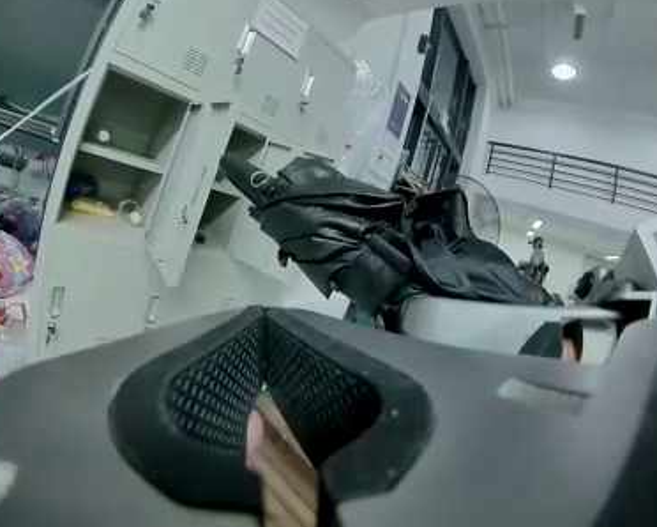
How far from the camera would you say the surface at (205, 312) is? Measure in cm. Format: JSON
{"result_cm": 88.2}
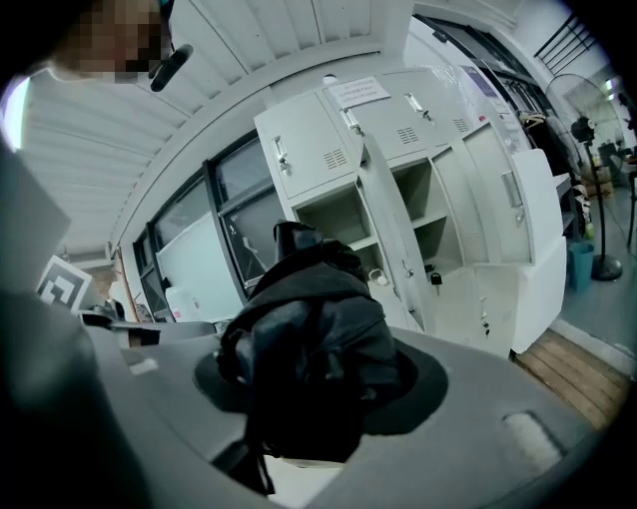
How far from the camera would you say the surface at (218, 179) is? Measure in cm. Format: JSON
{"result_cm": 137.8}
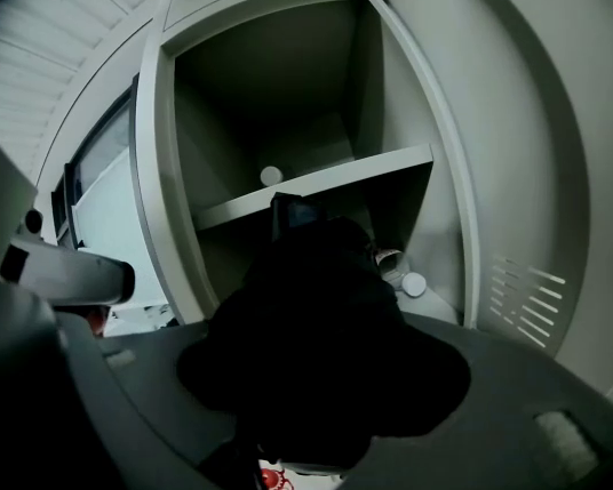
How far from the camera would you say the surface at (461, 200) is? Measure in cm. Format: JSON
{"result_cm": 10.2}
